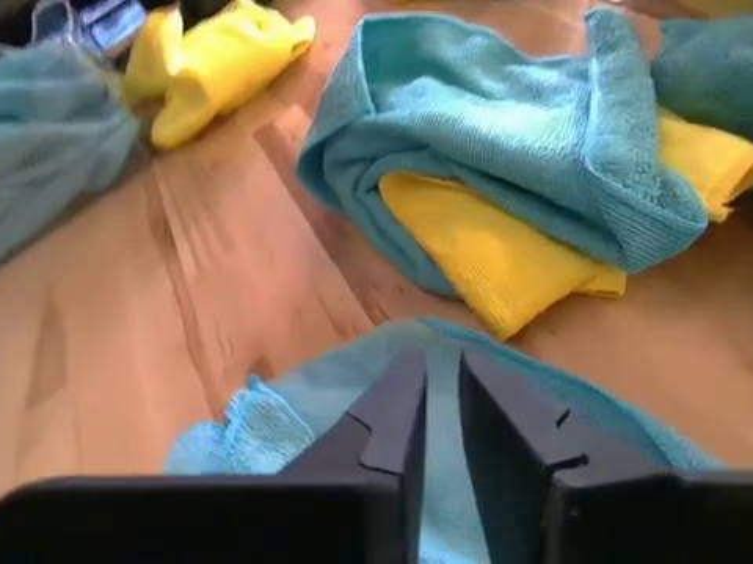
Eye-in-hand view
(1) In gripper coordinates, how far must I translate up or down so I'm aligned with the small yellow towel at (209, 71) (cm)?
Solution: up by 7.3
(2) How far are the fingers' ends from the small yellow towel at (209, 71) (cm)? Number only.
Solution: 39.1
